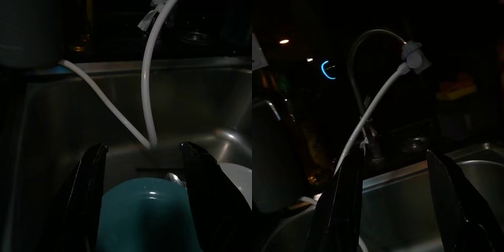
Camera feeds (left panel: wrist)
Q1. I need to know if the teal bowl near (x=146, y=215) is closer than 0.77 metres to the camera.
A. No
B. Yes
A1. B

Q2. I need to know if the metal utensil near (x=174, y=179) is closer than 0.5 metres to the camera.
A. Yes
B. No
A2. A

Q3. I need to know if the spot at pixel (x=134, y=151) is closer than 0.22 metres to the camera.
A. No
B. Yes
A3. A

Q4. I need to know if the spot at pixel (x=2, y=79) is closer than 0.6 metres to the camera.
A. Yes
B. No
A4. A

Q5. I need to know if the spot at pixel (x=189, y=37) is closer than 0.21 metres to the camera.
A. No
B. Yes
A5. A

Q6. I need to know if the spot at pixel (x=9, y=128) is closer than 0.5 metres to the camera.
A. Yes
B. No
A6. A

